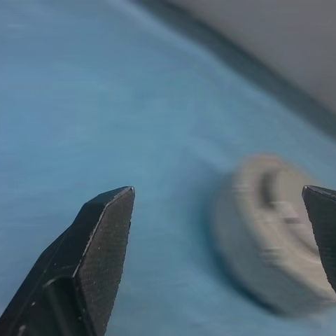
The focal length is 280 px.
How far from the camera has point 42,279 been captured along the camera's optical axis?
6.1 cm

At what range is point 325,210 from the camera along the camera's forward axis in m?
0.09

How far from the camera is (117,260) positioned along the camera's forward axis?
0.273 ft

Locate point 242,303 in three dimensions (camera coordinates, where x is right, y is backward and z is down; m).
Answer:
(0.043, -0.155, 0.080)

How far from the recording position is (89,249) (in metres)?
0.07

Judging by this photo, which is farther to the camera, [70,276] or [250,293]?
[250,293]

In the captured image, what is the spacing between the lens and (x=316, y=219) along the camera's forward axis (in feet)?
0.30

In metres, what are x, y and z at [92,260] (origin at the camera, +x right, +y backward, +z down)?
(-0.018, -0.068, 0.023)

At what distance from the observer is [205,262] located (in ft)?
0.54

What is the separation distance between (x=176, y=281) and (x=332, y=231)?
0.09 metres

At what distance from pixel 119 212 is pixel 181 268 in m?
0.08

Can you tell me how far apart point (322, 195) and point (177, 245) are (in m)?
0.10

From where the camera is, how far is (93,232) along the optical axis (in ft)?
0.23

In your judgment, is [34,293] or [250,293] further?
[250,293]

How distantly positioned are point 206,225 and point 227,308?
5.3 centimetres

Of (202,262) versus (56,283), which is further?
(202,262)

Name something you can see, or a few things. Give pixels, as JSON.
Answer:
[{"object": "housing", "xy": [271, 231]}]

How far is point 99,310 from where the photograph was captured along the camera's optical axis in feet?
0.23
